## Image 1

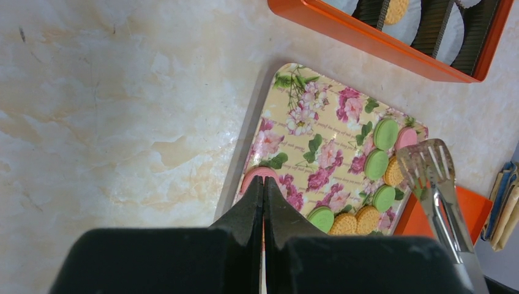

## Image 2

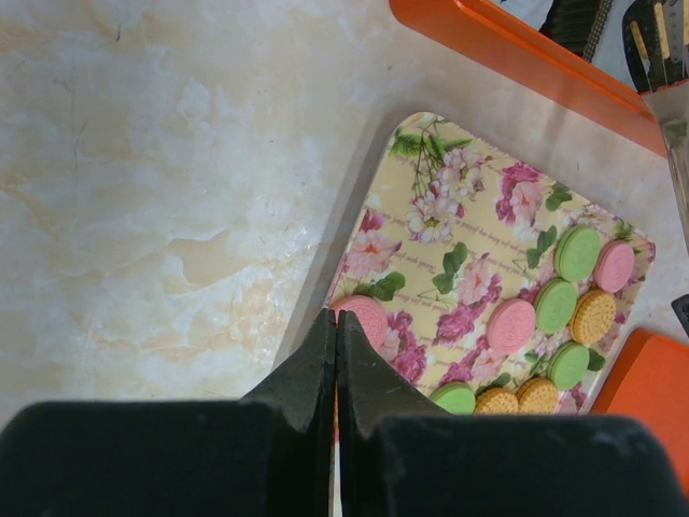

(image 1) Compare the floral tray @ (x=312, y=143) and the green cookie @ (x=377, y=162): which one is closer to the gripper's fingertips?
floral tray
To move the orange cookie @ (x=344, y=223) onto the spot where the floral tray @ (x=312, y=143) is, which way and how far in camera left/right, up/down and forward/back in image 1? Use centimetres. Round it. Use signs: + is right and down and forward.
[-6, -11, -5]
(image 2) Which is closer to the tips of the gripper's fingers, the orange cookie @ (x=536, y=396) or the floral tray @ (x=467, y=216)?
floral tray
